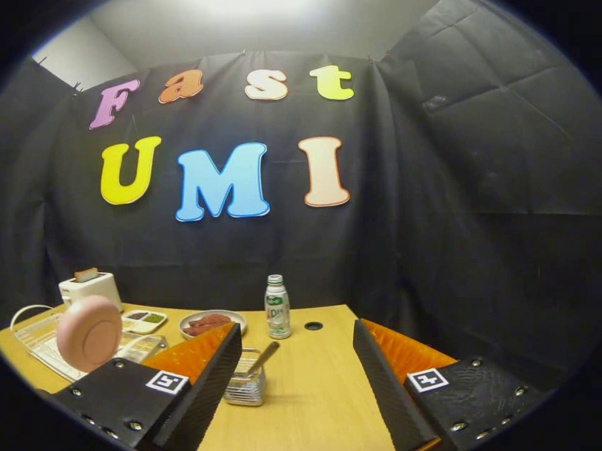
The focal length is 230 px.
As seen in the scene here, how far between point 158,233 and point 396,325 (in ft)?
3.343

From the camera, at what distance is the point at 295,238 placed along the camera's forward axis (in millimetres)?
808

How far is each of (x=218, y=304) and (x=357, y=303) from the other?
52.3 centimetres

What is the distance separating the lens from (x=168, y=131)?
752mm

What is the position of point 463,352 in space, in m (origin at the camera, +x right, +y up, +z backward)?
(0.471, -0.418, -0.453)

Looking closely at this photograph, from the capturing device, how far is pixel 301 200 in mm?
814

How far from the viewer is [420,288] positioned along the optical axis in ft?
2.335

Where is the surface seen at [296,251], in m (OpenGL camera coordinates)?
(-0.016, -0.102, -0.807)

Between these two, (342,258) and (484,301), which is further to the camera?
(342,258)

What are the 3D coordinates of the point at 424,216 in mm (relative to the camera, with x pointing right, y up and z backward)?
(412, 36, -708)

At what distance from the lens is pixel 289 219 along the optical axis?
80.7cm

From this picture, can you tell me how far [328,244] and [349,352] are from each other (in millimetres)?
458

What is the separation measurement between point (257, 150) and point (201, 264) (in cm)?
50.8

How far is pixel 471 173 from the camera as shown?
1.649 ft

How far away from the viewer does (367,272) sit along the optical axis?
2.765 feet

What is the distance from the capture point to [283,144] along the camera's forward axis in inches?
31.94

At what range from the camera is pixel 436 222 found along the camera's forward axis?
654 mm

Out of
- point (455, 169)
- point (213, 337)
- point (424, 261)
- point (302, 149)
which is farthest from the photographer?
point (302, 149)

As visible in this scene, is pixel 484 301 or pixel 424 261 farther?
pixel 424 261

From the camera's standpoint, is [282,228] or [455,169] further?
[282,228]

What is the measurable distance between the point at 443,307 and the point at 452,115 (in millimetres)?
681

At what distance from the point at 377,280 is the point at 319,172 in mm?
520

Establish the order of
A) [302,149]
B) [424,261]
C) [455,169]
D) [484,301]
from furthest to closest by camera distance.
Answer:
[302,149]
[424,261]
[455,169]
[484,301]
